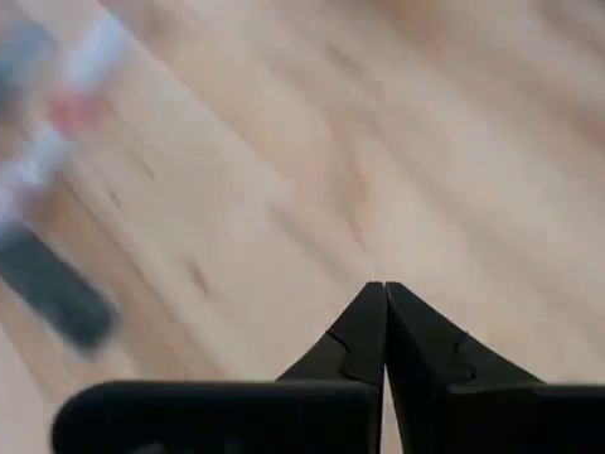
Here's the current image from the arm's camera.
<question>Which side of the fingers is the stick at [62, 114] on, and how far over? [m]</question>
<answer>Left 0.210 m.</answer>
<question>Which vertical adjustment, up or down in the camera picture, aims the jaws straight at the stick at [62, 114]?</question>
<answer>Up.</answer>
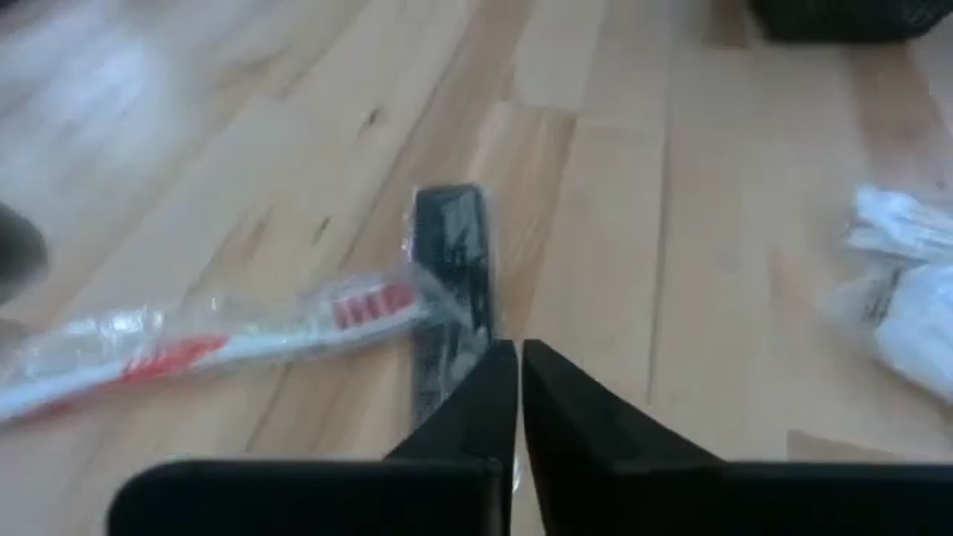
<question>Which side of the fingers is the black comb at [451, 276] on, and how far over? [m]</question>
<answer>Left 0.021 m.</answer>
